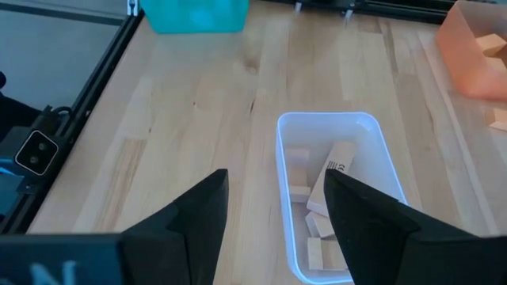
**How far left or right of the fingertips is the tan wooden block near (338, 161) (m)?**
right: 0.098 m

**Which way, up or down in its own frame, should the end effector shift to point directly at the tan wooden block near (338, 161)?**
down

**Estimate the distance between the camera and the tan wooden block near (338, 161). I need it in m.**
about 0.325 m

